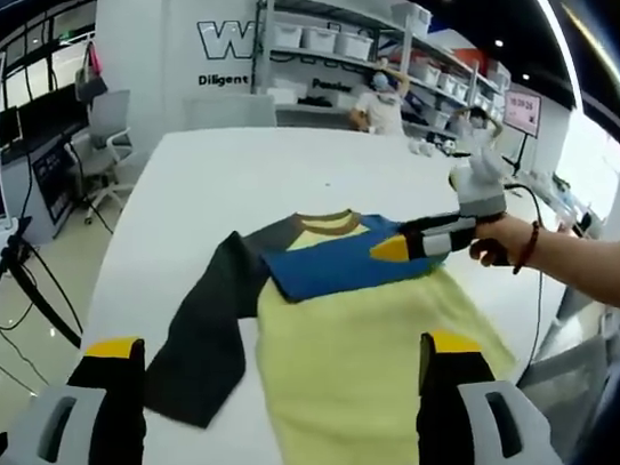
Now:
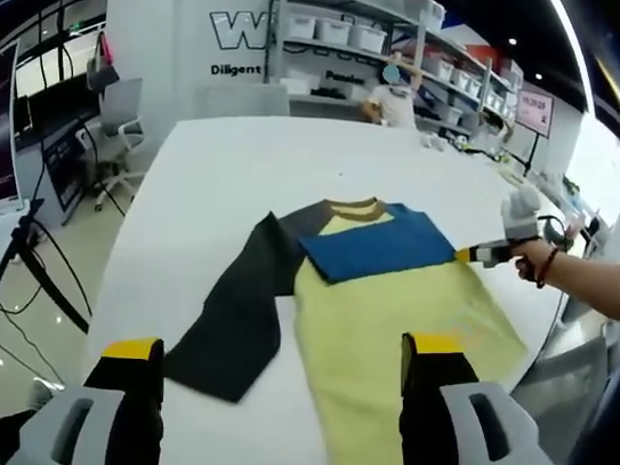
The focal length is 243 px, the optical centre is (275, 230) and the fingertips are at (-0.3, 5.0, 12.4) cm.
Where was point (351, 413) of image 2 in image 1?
[310, 438]
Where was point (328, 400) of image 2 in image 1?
[286, 426]
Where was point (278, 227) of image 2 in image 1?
[241, 246]
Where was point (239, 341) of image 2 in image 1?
[207, 365]
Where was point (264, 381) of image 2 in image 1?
[229, 406]
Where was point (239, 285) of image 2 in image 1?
[202, 306]
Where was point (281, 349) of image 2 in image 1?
[245, 373]
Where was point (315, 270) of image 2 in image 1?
[278, 290]
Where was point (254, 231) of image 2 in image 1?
[217, 250]
